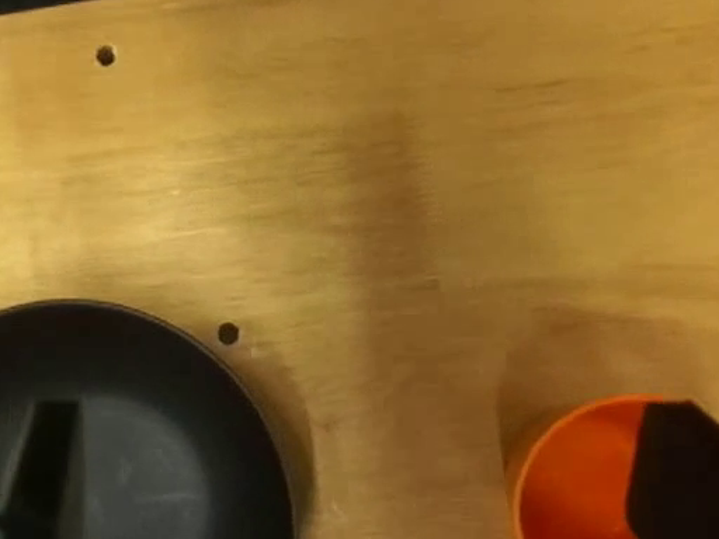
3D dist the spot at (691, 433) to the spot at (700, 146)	12.4in
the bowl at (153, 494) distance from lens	17.1in
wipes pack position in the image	wipes pack not visible
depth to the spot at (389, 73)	17.7in
